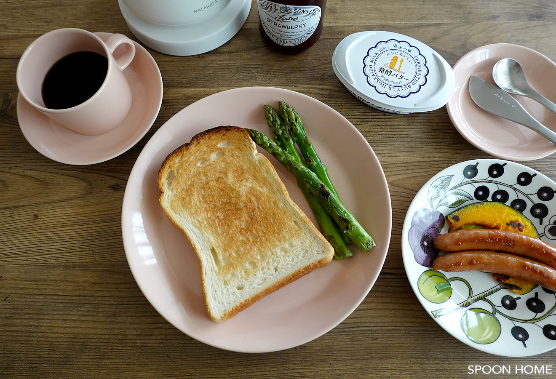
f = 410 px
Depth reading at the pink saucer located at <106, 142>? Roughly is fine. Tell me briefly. Maybe 38 cm.
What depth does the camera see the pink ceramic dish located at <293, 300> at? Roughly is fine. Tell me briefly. Looks like 37 cm.
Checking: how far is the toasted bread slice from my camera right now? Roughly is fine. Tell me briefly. About 37 cm from the camera.
